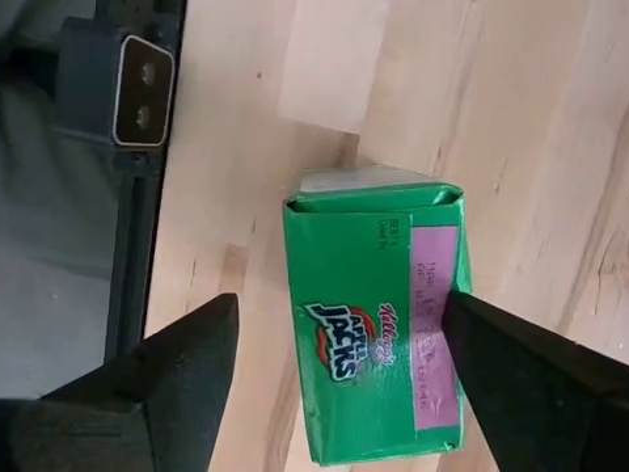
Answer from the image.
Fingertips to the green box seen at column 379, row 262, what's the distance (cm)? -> 1.5cm.
